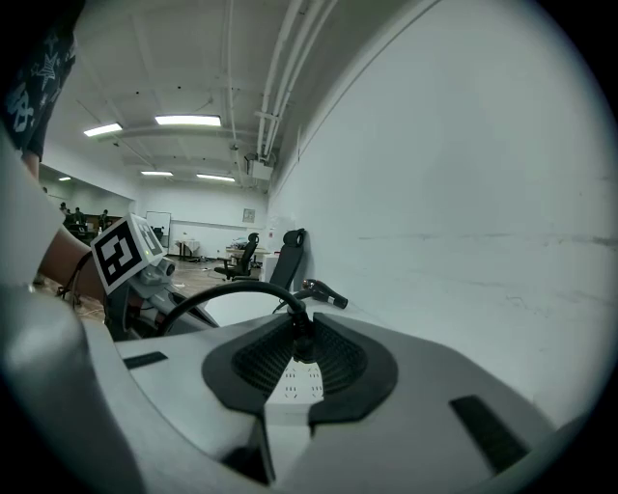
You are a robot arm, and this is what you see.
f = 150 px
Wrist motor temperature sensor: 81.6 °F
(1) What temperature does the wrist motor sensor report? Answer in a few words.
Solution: 81.6 °F
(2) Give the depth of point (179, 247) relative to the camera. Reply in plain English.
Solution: Its depth is about 174.6 in.
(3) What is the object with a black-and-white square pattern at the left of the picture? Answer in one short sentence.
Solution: It is a white block with a black-and-white visual marker on it.
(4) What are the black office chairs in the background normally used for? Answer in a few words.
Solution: Sitting on
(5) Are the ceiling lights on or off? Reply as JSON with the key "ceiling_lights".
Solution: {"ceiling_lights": "on"}
